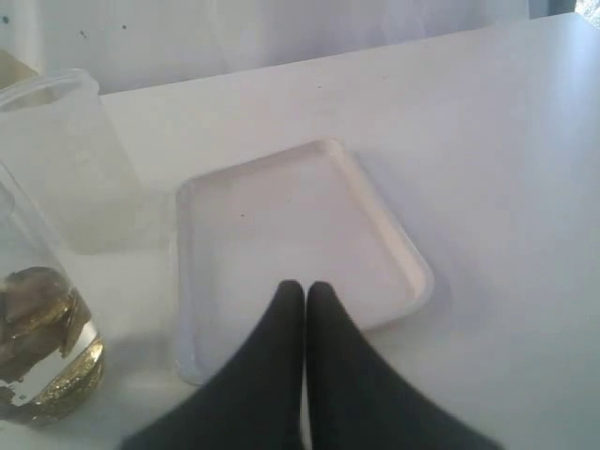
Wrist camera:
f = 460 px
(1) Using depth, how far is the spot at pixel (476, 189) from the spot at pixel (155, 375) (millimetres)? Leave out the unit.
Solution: 302
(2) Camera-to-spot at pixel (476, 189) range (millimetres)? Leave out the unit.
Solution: 411
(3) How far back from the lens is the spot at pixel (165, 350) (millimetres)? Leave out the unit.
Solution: 338
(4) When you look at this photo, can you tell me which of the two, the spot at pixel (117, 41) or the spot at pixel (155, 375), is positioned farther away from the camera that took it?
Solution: spot at pixel (117, 41)
